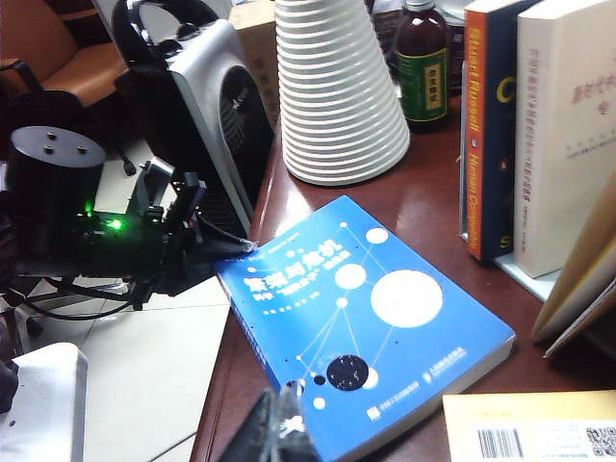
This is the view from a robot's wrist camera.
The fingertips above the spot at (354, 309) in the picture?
No.
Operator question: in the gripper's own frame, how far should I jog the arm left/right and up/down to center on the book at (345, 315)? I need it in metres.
You'd move 0.031 metres right and 0.170 metres down.
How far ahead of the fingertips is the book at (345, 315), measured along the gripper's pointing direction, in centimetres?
About 21.2 centimetres, forward only.
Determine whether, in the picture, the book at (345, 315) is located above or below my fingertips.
In the picture, the book at (345, 315) is above the fingertips.
